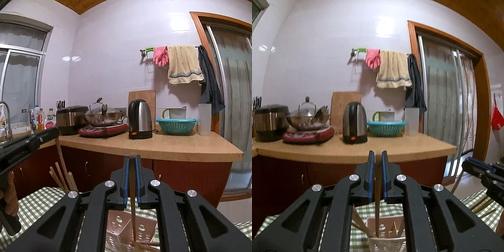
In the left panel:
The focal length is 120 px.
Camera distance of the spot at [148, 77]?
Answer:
1012 millimetres
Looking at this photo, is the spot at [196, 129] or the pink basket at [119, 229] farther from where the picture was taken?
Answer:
the spot at [196, 129]
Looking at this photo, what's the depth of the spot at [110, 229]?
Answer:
234 millimetres
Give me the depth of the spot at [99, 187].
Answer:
74 millimetres
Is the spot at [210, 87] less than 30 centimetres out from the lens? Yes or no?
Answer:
no
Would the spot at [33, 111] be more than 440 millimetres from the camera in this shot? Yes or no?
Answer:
yes
